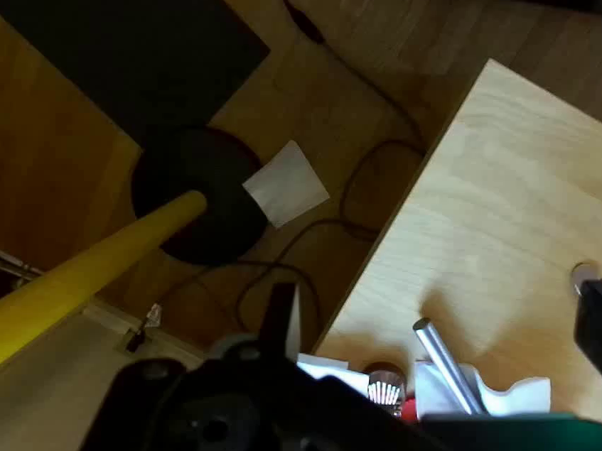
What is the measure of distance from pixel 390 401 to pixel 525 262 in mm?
207

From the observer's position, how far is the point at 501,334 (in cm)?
54.0

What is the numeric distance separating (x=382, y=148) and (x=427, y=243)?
0.748 metres

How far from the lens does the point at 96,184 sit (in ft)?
4.564

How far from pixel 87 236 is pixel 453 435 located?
4.819 ft

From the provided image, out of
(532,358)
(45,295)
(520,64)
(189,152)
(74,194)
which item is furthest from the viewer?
(74,194)

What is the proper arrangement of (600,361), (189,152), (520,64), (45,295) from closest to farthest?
(600,361) → (45,295) → (520,64) → (189,152)

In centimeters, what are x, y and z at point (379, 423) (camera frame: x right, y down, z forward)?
(1.3, 3.3, 8.5)

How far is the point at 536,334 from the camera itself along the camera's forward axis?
0.535m

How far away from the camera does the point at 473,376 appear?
54.6 cm

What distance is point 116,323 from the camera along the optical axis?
4.657ft

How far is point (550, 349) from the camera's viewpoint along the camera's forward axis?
537 millimetres

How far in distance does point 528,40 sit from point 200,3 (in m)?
0.741

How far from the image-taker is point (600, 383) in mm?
539

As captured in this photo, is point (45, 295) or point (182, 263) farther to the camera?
point (182, 263)

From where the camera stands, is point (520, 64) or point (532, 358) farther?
point (520, 64)

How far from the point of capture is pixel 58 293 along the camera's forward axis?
29.12 inches

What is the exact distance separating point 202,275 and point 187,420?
1.329 meters

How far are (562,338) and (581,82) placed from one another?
82.2cm

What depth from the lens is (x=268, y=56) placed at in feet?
4.043

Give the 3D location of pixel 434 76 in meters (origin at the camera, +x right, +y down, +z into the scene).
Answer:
(0.305, -0.340, 1.175)

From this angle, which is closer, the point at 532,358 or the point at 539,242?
the point at 539,242

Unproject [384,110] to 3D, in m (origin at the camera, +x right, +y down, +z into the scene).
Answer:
(0.196, -0.270, 1.216)
